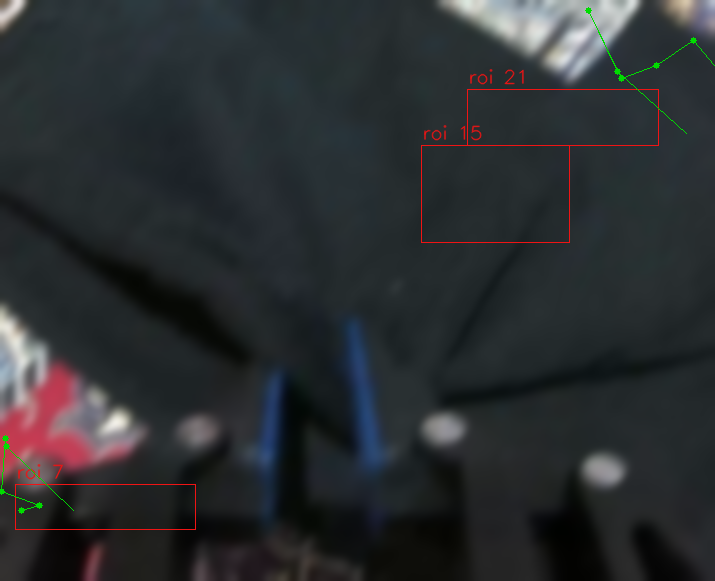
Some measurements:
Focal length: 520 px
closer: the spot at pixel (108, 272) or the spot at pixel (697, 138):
The spot at pixel (108, 272).
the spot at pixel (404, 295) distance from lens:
15.3 centimetres.
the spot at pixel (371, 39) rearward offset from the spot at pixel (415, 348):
7.0 centimetres.
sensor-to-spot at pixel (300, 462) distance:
9.9 centimetres.
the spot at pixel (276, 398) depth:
9.0 centimetres.
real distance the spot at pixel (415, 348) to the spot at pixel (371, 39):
14.5 centimetres.
